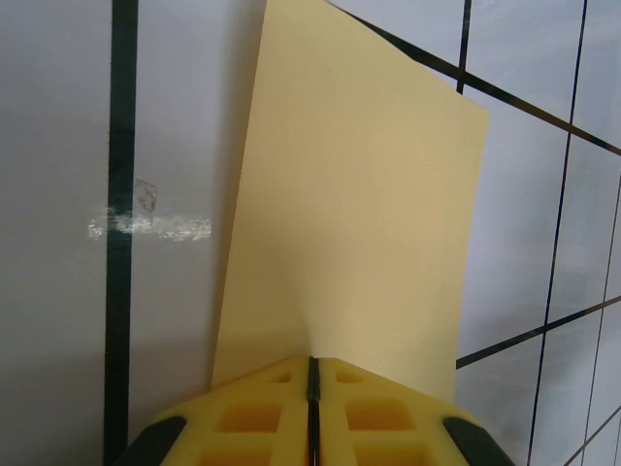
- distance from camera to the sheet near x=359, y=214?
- 101 millimetres
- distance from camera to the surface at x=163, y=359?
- 72 millimetres
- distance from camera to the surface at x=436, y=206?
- 122 millimetres
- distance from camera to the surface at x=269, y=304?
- 86 millimetres
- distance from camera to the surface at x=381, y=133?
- 102 millimetres
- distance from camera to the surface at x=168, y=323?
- 72 millimetres
